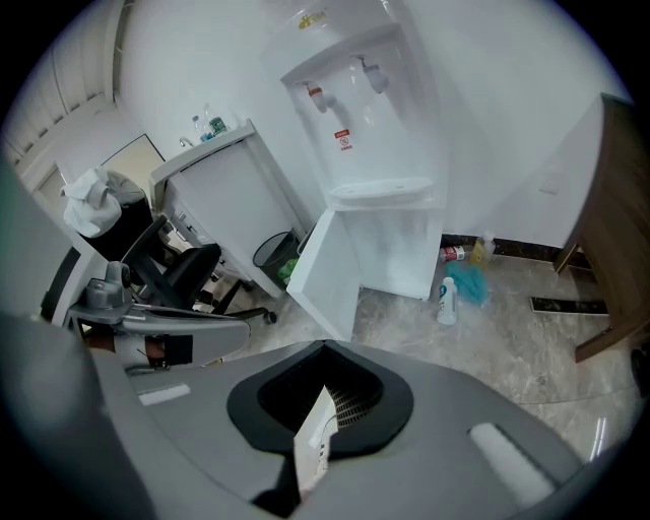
> Is pixel (x=287, y=234) nearer than 110 centimetres to the camera or not? Answer yes or no.
Yes.
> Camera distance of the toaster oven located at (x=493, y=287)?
This photo doesn't show any toaster oven.
> The door located at (x=328, y=269) is how far from the camera?
34.9 centimetres.
